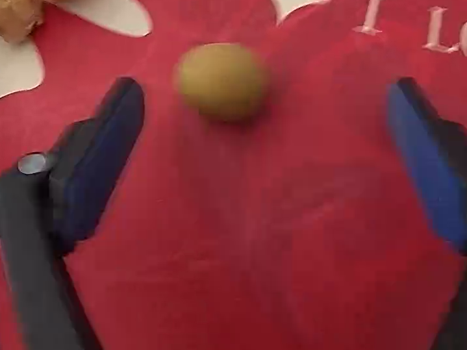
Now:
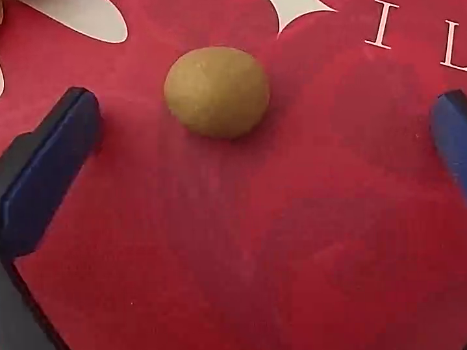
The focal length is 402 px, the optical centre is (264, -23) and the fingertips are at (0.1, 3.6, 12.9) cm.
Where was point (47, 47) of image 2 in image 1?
[81, 42]
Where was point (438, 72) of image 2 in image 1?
[423, 53]
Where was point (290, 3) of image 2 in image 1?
out of view
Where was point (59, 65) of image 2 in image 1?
[92, 58]
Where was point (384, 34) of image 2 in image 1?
[375, 20]
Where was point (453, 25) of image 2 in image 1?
[438, 11]
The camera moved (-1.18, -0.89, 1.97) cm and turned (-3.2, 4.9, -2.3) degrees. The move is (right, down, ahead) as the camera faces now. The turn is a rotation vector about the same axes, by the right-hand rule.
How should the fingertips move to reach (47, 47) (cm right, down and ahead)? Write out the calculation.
In image 1: (81, 42)
Lens distortion: large, but it mostly cancels out here
With the camera's turn undone = (81, 42) rotated by (3.2, -4.9, 2.3) degrees = (37, 13)
Disparity in y = 13 - 47 = -34 px
Pixels from centre = 13 - (-23) = 36 px
Depth = (focal length * move down - pixels from centre * move ahead) / disparity = (402 * (-0.89) - 36 * 1.97) / (-34) = (-357.78 - 70.92) / (-34) = -428.7 / (-34) = 12.6 cm
Right of the camera ~ -7.7 cm
Down from the camera ~ 2.5 cm
Offset = (right, down, depth) - fingertips = (-7.7, 2.5, 12.6) - (0.1, 3.6, 12.9) = (-7.8, -1.1, -0.3) cm
Between the fingers? no
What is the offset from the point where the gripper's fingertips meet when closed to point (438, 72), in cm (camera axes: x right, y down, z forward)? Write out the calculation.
In image 1: (423, 53)
Lens distortion: large, but it mostly cancels out here
With the camera's turn undone = (423, 53) rotated by (3.2, -4.9, 2.3) degrees = (381, 33)
Disparity in x = 381 - 438 = -57 px
Pixels from centre = 381 - 264 = 117 px
Depth = (focal length * move right - pixels from centre * move ahead) / disparity = (402 * (-1.18) - 117 * 1.97) / (-57) = (-474.36 - 230.49) / (-57) = -704.85 / (-57) = 12.4 cm
Right of the camera ~ 5.9 cm
Down from the camera ~ 3.2 cm
Offset = (right, down, depth) - fingertips = (5.9, 3.2, 12.4) - (0.1, 3.6, 12.9) = (5.8, -0.4, -0.5) cm
Between the fingers? no
